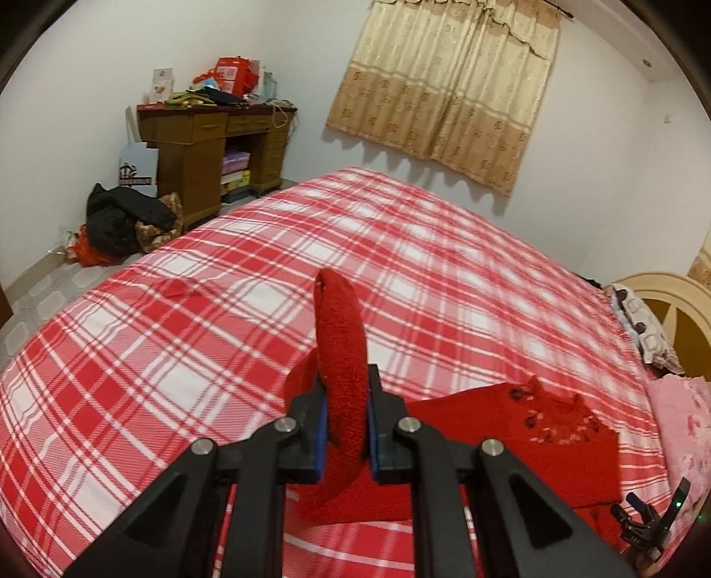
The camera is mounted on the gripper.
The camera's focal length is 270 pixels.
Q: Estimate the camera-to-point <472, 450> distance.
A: about 6.4 centimeters
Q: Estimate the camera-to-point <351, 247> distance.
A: about 53.5 centimeters
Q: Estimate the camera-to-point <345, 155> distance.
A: about 197.4 centimeters
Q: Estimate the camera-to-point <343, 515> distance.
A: about 18.9 centimeters
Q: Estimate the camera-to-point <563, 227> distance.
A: about 163.4 centimeters
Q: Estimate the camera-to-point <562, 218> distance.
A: about 160.0 centimeters
